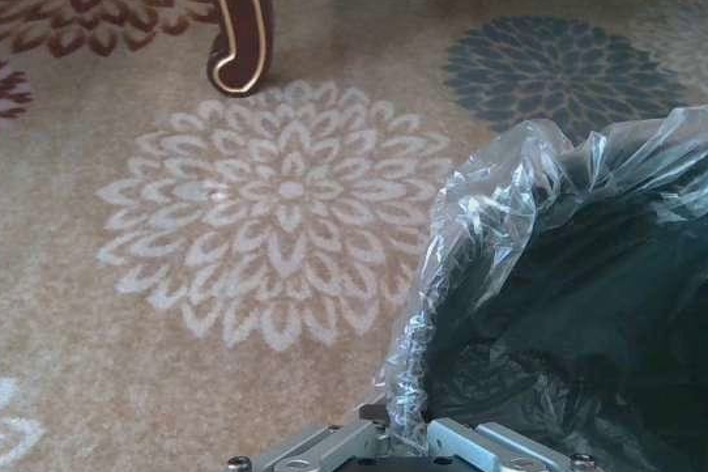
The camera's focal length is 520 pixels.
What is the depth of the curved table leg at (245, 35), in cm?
68.0
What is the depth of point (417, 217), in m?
0.625
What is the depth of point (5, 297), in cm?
53.1
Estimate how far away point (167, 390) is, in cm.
48.5
